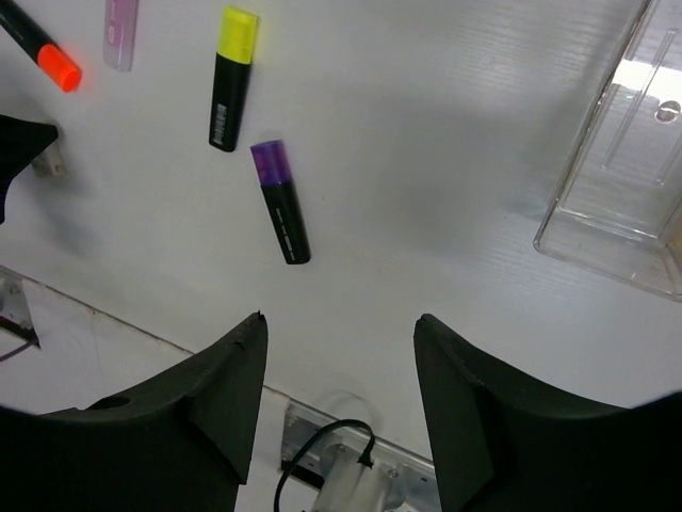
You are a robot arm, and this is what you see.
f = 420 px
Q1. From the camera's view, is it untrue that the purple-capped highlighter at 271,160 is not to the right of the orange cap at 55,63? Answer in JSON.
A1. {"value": "yes"}

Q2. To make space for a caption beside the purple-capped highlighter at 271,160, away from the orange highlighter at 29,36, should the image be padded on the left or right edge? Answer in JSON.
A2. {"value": "right"}

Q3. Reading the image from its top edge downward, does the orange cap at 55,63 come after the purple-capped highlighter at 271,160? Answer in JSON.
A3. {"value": "no"}

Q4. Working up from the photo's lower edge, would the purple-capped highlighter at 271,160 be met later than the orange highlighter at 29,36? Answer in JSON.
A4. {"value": "no"}

